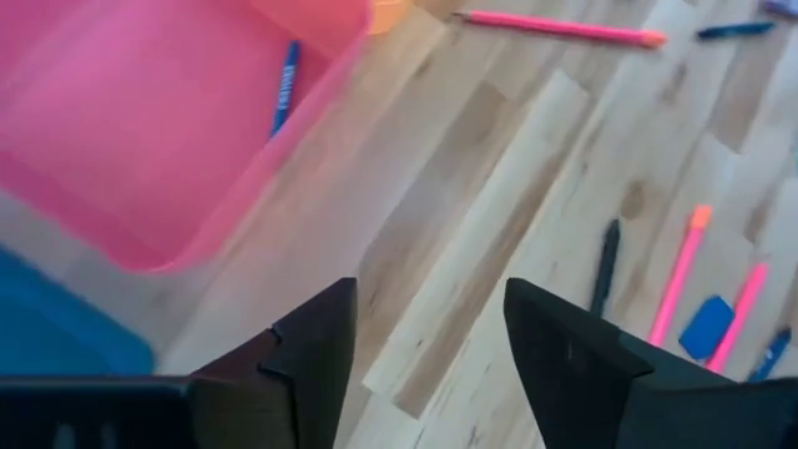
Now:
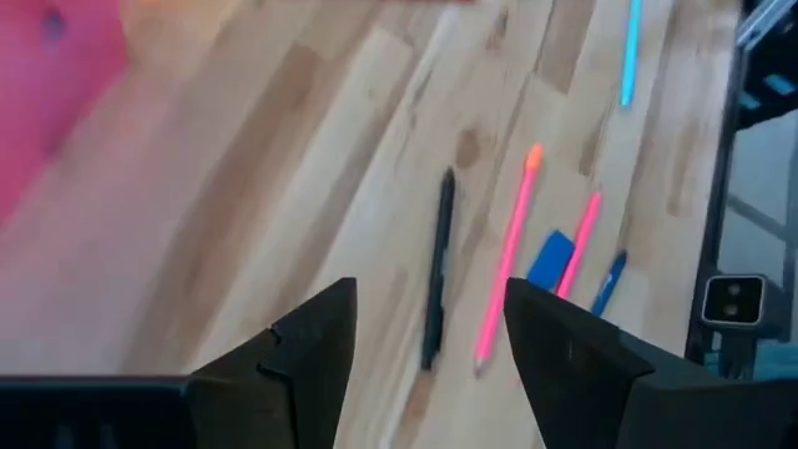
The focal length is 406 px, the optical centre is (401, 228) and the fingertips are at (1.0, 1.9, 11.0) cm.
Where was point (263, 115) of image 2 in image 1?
[449, 148]
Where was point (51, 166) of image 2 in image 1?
[277, 182]
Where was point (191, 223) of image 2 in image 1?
[380, 240]
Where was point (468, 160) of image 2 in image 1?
[632, 212]
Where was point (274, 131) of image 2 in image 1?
[457, 164]
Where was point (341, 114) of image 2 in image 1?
[518, 154]
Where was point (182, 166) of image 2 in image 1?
[377, 189]
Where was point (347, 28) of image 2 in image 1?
[530, 70]
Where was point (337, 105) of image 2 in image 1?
[515, 145]
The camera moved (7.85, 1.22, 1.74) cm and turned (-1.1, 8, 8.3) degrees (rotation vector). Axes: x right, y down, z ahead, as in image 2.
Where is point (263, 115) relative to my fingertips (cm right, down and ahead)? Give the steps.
Same point in image 1: (449, 148)
Lens distortion: small
Without the rotation = (449, 148) rotated by (1.1, -8, -8.3) degrees = (380, 138)
Disparity in x = 380 - 263 = 117 px
Pixels from centre = 380 - 401 = -21 px
Depth = (focal length * move right - pixels from centre * move ahead) / disparity = (406 * 7.85 - (-21) * 1.74) / 117 = (3187.1 - (-36.54)) / 117 = 3223.64 / 117 = 27.6 cm
Right of the camera ≈ -9.5 cm
Down from the camera ≈ -7.8 cm
Offset = (right, down, depth) - fingertips = (-9.5, -7.8, 27.6) - (1.0, 1.9, 11.0) = (-10.5, -9.7, 16.6) cm
Is that point where the fingertips would close? no
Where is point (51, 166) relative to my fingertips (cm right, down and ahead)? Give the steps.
Same point in image 1: (277, 182)
Lens distortion: small
Without the rotation = (277, 182) rotated by (1.1, -8, -8.3) degrees = (205, 195)
Disparity in x = 205 - 51 = 154 px
Pixels from centre = 205 - 401 = -196 px
Depth = (focal length * move right - pixels from centre * move ahead) / disparity = (406 * 7.85 - (-196) * 1.74) / 154 = (3187.1 - (-341.04)) / 154 = 3528.14 / 154 = 22.9 cm
Right of the camera ≈ -20.1 cm
Down from the camera ≈ -3.6 cm
Offset = (right, down, depth) - fingertips = (-20.1, -3.6, 22.9) - (1.0, 1.9, 11.0) = (-21.1, -5.5, 11.9) cm
Is that point where the fingertips would close? no
